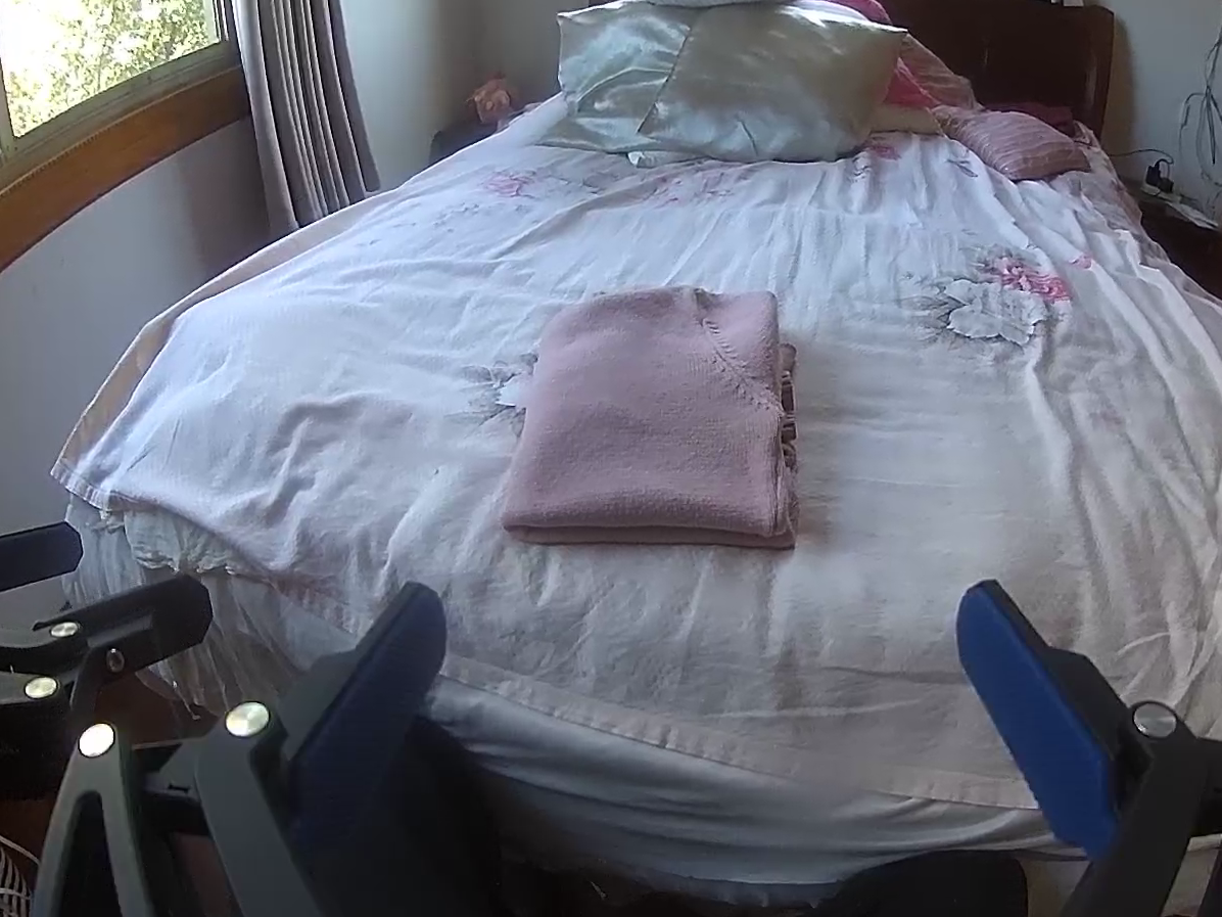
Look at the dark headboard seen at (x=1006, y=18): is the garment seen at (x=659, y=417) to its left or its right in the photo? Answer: left
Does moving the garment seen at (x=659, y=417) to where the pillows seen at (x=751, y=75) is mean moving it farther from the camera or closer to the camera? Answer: farther
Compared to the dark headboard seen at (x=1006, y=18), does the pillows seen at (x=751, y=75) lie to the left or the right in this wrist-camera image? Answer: left
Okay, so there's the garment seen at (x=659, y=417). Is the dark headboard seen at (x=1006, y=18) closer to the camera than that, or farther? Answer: farther
